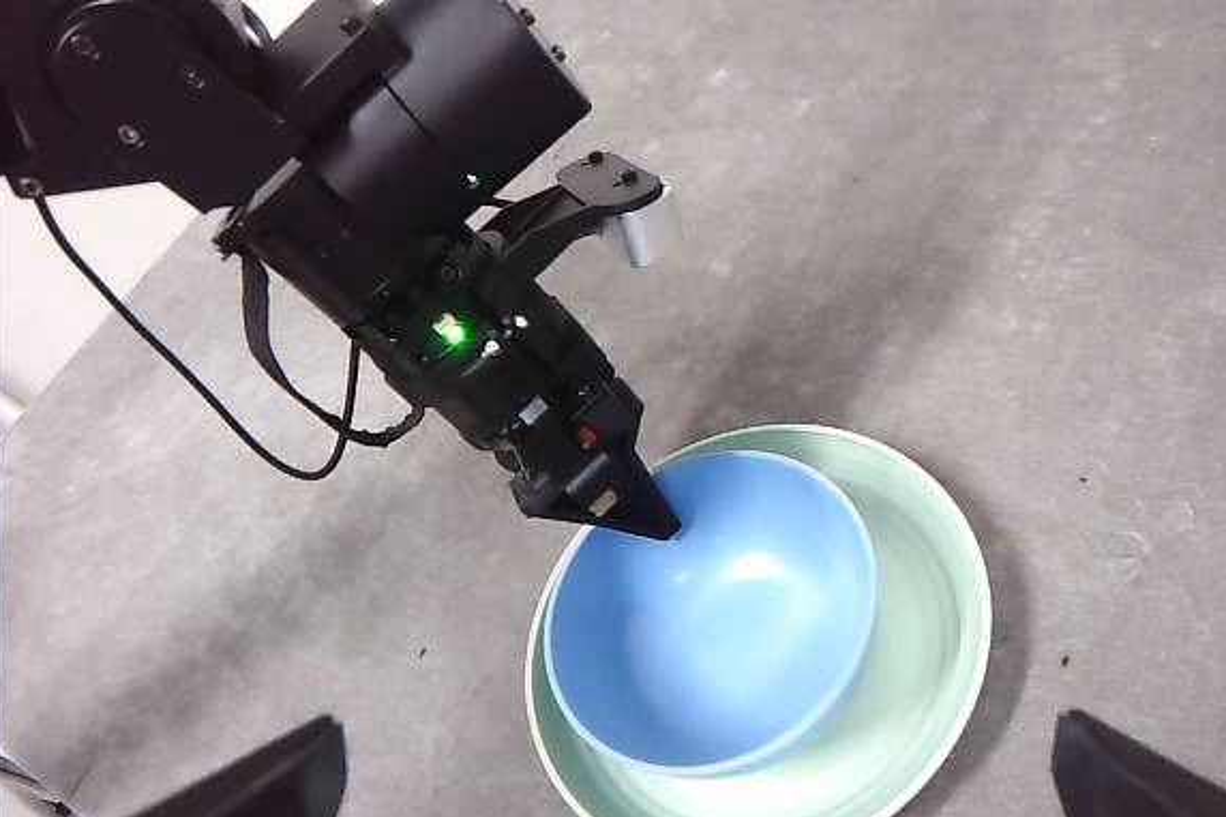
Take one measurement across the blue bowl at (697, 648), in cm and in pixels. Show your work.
True span ≈ 13.3 cm
Edge pixels: (575, 726), (851, 508)
Span in the image = √((851 − 575)² + (726 − 508)²) = 352 px
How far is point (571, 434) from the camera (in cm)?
34.6
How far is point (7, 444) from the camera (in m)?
0.718
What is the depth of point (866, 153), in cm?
55.1
